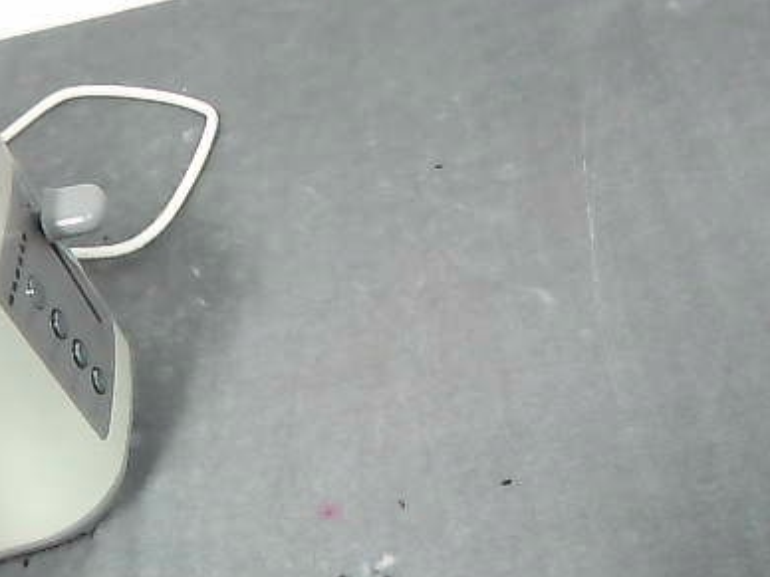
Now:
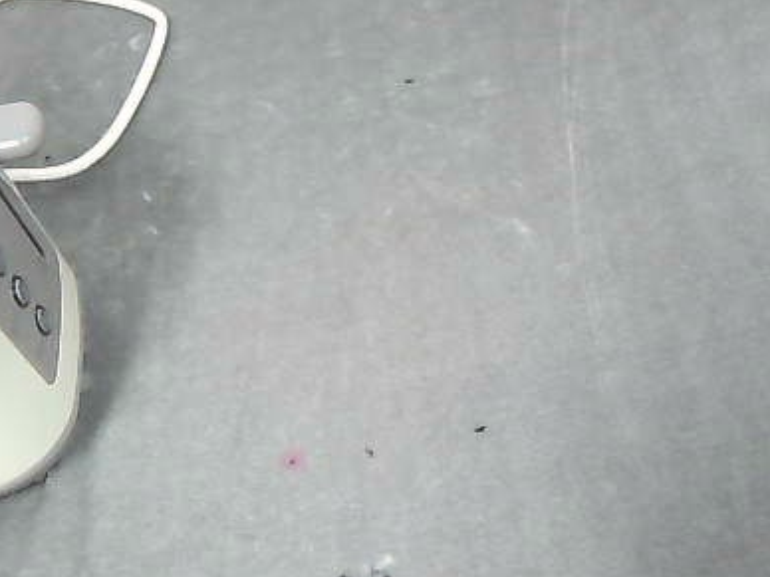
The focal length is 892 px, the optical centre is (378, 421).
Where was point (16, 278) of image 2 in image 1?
[77, 341]
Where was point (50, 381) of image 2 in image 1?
[103, 436]
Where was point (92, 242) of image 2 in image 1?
[144, 313]
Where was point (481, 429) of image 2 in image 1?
[507, 482]
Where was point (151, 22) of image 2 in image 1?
[203, 117]
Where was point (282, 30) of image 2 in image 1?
[322, 123]
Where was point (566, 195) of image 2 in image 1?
[586, 266]
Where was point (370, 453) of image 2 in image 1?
[402, 504]
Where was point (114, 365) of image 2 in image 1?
[162, 425]
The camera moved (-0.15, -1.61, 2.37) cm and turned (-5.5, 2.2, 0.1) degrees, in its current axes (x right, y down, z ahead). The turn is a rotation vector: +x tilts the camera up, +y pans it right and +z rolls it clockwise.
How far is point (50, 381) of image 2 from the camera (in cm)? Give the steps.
In image 1: (103, 436)
Lens distortion: small
With the camera's turn undone = (103, 436) rotated by (5.5, -2.2, -0.1) degrees = (64, 350)
Disparity in y = 350 - 381 = -31 px
Pixels from centre = 350 - 421 = -71 px
Depth = (focal length * move down - pixels from centre * move ahead) / disparity = (892 * (-1.61) - (-71) * 2.37) / (-31) = (-1436.12 - (-168.27)) / (-31) = -1267.85 / (-31) = 40.9 cm
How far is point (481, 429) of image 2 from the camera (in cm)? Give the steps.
In image 1: (507, 482)
Lens distortion: small
With the camera's turn undone = (507, 482) rotated by (5.5, -2.2, -0.1) degrees = (472, 396)
Disparity in y = 396 - 429 = -33 px
Pixels from centre = 396 - 421 = -25 px
Depth = (focal length * move down - pixels from centre * move ahead) / disparity = (892 * (-1.61) - (-25) * 2.37) / (-33) = (-1436.12 - (-59.25)) / (-33) = -1376.87 / (-33) = 41.7 cm
